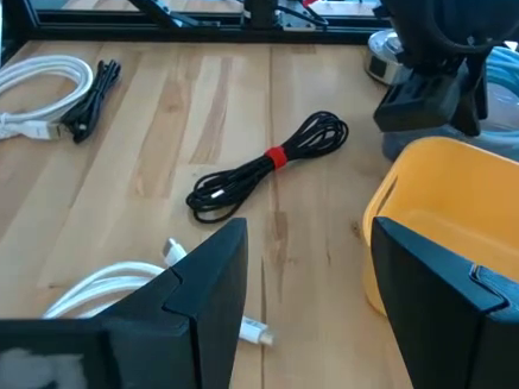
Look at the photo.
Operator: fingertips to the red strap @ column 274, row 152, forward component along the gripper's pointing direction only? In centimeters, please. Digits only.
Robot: 26.8
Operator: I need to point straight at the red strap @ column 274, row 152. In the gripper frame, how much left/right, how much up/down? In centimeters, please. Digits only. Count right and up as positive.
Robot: -1.8, -6.0
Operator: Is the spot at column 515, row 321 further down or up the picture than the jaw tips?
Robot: down
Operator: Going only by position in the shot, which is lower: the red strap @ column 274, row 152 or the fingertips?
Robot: the fingertips
